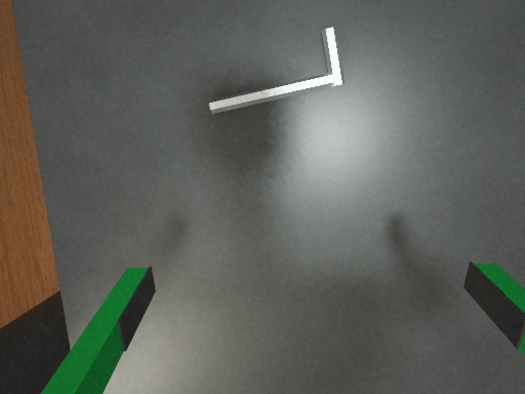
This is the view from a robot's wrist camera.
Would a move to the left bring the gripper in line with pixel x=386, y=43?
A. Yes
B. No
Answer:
B.
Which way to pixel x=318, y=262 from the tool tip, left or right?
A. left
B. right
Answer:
B.
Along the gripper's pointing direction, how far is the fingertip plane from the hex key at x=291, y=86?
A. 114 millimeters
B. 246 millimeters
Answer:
A.
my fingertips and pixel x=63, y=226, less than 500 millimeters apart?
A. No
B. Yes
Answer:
B.
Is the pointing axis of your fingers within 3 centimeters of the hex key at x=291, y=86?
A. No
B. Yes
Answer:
A.
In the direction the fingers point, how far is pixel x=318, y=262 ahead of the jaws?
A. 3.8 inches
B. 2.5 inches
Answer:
A.
